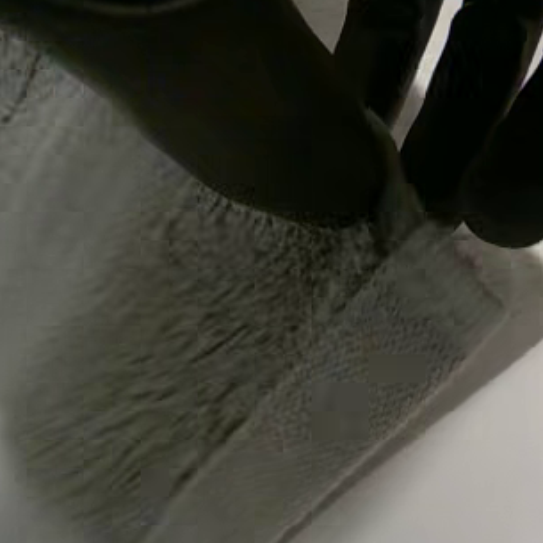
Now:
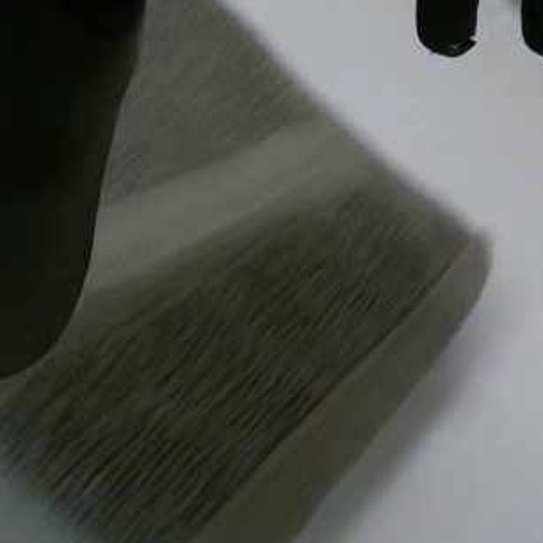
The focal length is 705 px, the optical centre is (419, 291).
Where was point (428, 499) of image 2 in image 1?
[485, 481]
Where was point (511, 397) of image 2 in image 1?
out of view
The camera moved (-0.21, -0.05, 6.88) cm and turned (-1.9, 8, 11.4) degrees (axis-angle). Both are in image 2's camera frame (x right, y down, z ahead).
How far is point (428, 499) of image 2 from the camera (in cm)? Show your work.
In image 1: (485, 481)
Lens distortion: small
Without the rotation = (485, 481) rotated by (1.9, -8, -11.4) degrees = (420, 448)
Shift in y = 448 - 499 = -51 px
Pixels from centre = 448 - 291 = 157 px
Depth = (focal length · move down - pixels from centre · move ahead) / shift = (705 · (-0.05) - 157 · 6.88) / (-51) = (-35.25 - 1080.16) / (-51) = -1115.41 / (-51) = 21.9 cm
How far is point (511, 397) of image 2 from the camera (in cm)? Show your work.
In image 1: out of view, so can't triangulate
Depth ≈ 27.2 cm
